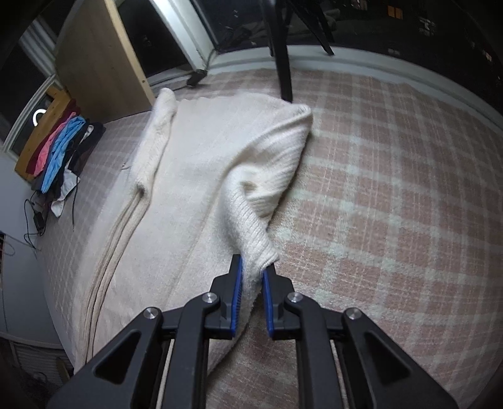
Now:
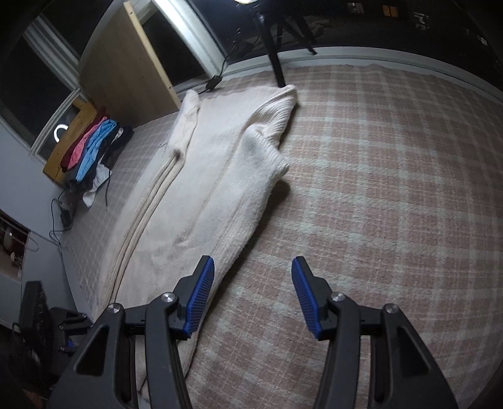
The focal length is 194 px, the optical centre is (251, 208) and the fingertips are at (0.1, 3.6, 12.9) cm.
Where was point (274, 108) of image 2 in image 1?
[278, 145]
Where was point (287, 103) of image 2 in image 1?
[298, 138]
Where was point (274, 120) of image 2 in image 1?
[277, 167]
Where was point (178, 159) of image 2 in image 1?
[142, 197]
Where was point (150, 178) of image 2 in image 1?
[111, 218]
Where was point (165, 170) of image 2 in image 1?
[126, 210]
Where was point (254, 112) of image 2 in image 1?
[246, 146]
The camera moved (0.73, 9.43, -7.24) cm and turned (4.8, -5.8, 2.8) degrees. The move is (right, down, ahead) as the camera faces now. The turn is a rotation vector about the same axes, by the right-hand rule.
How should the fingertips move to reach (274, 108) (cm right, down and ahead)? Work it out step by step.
Same point in image 1: (278, 145)
Lens distortion: too large to triangulate
Depth ≈ 24.9 cm
Right of the camera ≈ 3.2 cm
Down from the camera ≈ -14.3 cm
Offset = (right, down, depth) − fingertips = (3.2, -14.3, 24.9) − (0.1, 3.6, 12.9) = (3.1, -17.9, 12.0) cm
Is that point where the fingertips would close? no
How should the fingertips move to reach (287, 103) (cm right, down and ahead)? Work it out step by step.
Same point in image 1: (298, 138)
Lens distortion: too large to triangulate
Depth ≈ 24.9 cm
Right of the camera ≈ 5.3 cm
Down from the camera ≈ -15.2 cm
Offset = (right, down, depth) − fingertips = (5.3, -15.2, 24.9) − (0.1, 3.6, 12.9) = (5.2, -18.8, 12.0) cm
Is that point where the fingertips would close? no
